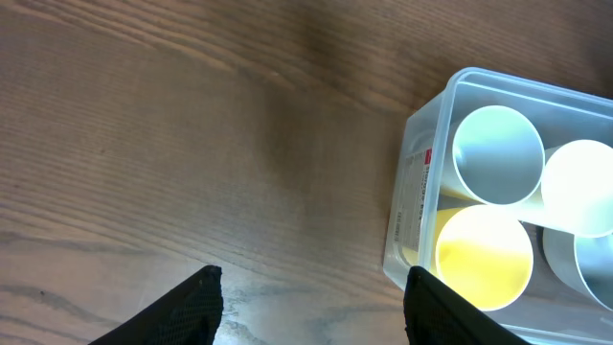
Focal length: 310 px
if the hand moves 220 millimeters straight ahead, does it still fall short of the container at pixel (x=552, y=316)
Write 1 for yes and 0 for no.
0

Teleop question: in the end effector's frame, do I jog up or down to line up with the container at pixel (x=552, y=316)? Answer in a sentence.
For pointing at the container at pixel (x=552, y=316), the required vertical shift in gripper coordinates is down.

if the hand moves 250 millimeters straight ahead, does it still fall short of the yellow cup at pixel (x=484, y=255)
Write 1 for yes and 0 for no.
0

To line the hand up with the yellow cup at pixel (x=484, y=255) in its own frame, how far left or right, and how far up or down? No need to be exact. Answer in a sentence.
The alignment correction needed for the yellow cup at pixel (x=484, y=255) in gripper coordinates is 14 centimeters right and 9 centimeters down.

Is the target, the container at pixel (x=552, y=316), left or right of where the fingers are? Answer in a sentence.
To reach the container at pixel (x=552, y=316), the hand has to go right.

